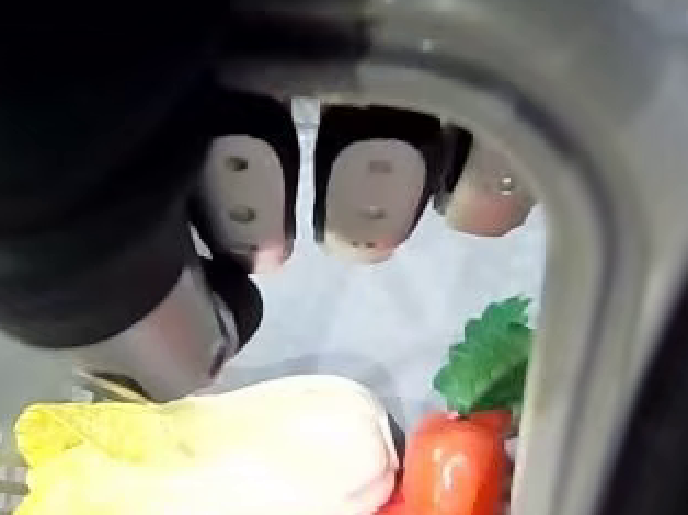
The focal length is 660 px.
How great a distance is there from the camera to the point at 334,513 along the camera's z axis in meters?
0.29

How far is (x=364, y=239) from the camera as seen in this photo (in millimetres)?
106

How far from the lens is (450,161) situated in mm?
98

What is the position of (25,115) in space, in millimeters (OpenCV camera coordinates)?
(-26, -12, 52)

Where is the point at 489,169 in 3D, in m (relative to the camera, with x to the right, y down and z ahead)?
(0.020, -0.012, 0.096)

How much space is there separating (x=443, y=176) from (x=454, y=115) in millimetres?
37

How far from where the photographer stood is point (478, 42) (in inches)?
2.28

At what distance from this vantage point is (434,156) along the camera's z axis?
0.09m

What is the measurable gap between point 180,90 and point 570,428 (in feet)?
0.16

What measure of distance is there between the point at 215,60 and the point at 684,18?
0.05 meters

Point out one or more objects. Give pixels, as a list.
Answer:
- cabbage (189,511)

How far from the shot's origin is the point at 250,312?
0.12 m

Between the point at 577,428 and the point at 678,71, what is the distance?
0.03m

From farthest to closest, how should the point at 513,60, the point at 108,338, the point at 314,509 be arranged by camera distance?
the point at 314,509 > the point at 108,338 > the point at 513,60

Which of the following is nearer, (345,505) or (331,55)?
(331,55)

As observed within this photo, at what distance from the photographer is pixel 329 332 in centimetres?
34.7

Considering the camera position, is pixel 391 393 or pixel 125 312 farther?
pixel 391 393

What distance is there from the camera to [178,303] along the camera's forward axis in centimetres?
8.7
